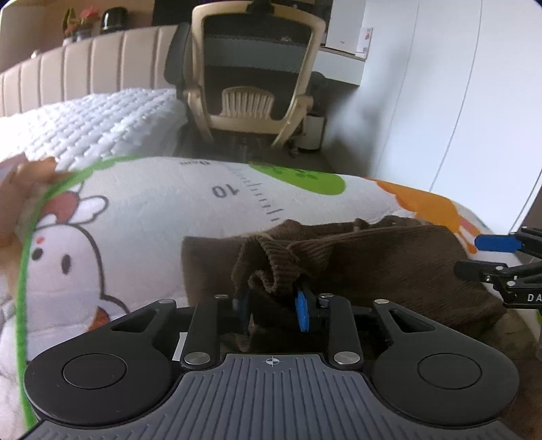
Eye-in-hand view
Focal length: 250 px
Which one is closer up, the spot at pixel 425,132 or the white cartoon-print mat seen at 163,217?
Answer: The spot at pixel 425,132 and the white cartoon-print mat seen at 163,217 differ in depth, and the closer of them is the white cartoon-print mat seen at 163,217.
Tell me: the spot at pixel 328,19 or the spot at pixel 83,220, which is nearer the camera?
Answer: Comparing how far the spot at pixel 328,19 and the spot at pixel 83,220 are from the camera, the nearer is the spot at pixel 83,220.
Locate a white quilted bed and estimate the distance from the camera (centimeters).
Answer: 85,118, 60.3 cm
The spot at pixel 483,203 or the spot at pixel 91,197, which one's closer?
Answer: Between the spot at pixel 91,197 and the spot at pixel 483,203, the one that comes first in depth is the spot at pixel 91,197.
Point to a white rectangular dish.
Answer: I don't see a white rectangular dish.
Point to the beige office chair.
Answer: 251,85
